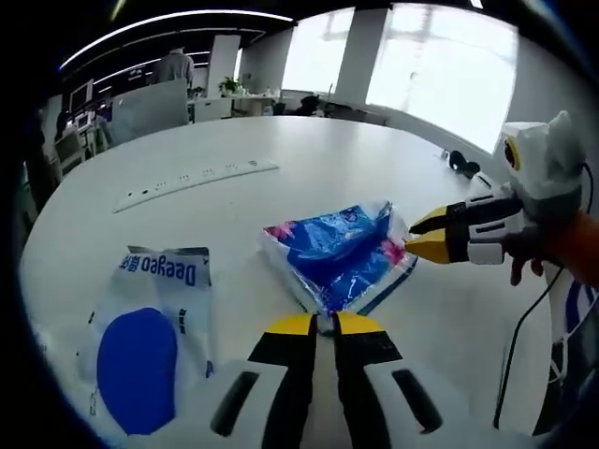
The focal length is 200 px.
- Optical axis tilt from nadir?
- roughly 51 degrees
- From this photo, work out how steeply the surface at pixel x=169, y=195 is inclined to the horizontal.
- roughly 0 degrees
